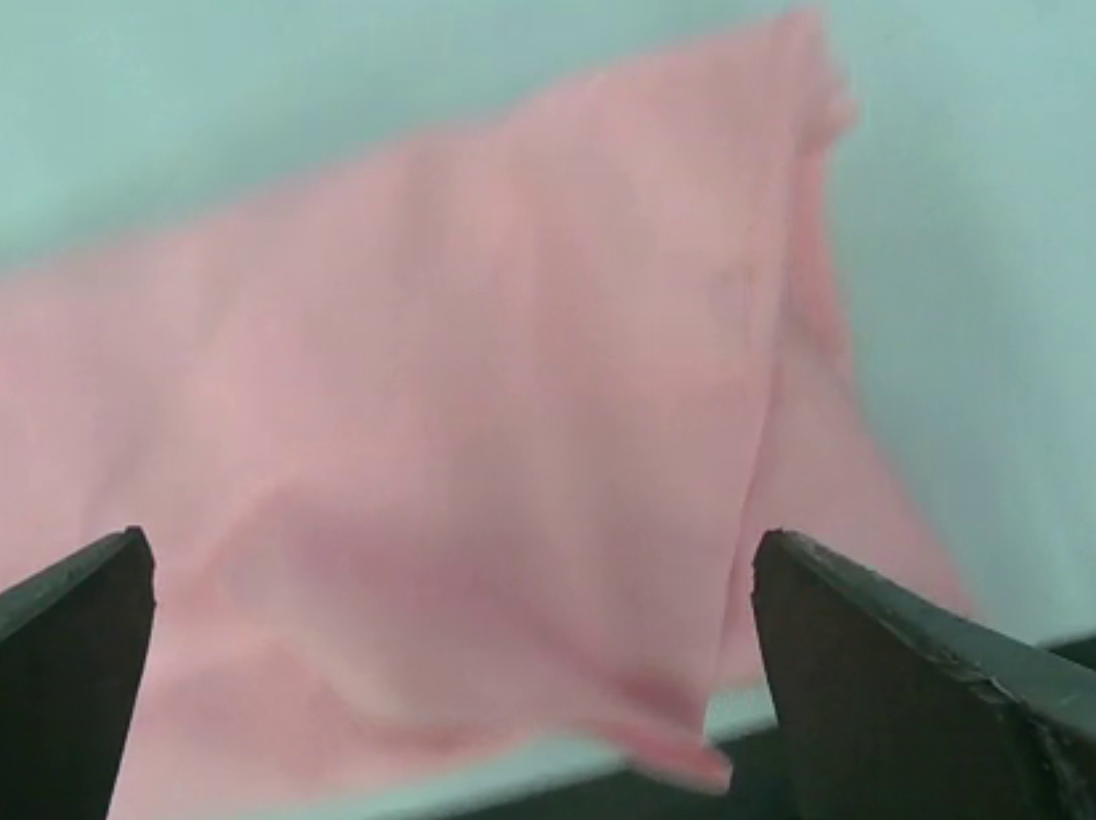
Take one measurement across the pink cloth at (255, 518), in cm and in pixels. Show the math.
Real size ≈ 18.4 cm
Endpoints: (158, 233), (348, 790)
Apparent size = sqrt((348 - 158)^2 + (790 - 233)^2) = 589 px
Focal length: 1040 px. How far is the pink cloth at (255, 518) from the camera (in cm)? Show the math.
Distance from the camera = focal length * real size / apparent size = 1040 * 18.4 / 589 = 32.5 cm
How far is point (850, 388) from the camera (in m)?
0.291
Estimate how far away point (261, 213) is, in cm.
32.4
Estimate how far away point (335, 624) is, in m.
0.309
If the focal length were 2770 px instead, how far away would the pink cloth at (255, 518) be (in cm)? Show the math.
Distance from the camera = focal length * real size / apparent size = 2770 * 18.4 / 589 = 86.5 cm
